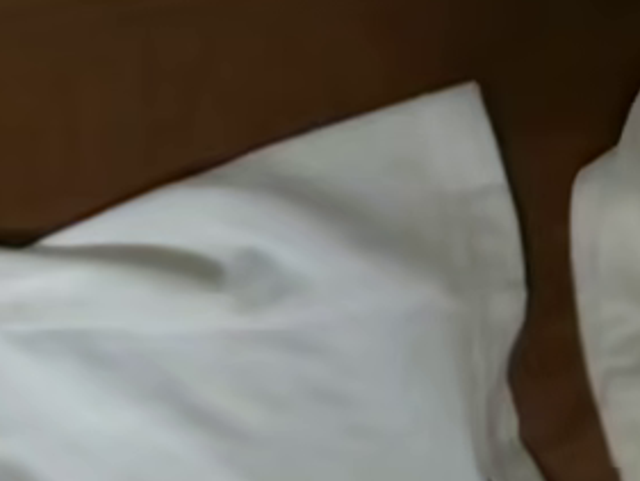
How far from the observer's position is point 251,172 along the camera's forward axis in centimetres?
25.3

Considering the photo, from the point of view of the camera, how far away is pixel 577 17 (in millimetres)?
236

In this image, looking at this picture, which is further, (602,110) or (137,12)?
(137,12)

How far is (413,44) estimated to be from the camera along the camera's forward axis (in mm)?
247

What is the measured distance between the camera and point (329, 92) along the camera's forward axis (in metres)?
0.252

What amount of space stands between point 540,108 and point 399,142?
0.047 m

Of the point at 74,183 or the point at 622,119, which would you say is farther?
the point at 74,183

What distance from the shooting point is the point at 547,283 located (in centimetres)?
23.2

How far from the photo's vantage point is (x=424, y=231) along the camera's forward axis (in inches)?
9.42

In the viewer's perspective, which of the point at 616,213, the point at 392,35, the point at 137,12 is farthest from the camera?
the point at 137,12

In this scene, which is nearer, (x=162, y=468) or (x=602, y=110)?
(x=602, y=110)

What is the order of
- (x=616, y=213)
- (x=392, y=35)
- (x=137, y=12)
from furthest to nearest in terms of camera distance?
(x=137, y=12) > (x=392, y=35) > (x=616, y=213)

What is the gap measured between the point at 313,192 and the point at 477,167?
5.5 centimetres

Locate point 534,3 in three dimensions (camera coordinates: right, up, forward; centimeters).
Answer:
(7.0, 7.7, 23.9)

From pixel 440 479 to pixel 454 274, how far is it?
0.067 m

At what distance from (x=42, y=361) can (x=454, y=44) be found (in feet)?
0.577

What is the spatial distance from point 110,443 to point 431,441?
110mm

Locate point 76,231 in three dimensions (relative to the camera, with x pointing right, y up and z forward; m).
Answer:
(-0.083, 0.003, 0.265)

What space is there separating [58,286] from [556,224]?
0.551 ft

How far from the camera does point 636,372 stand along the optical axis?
222 mm

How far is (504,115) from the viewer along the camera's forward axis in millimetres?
239

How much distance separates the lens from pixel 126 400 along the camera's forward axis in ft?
0.842

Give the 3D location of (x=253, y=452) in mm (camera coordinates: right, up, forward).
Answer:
(-22, -71, 247)
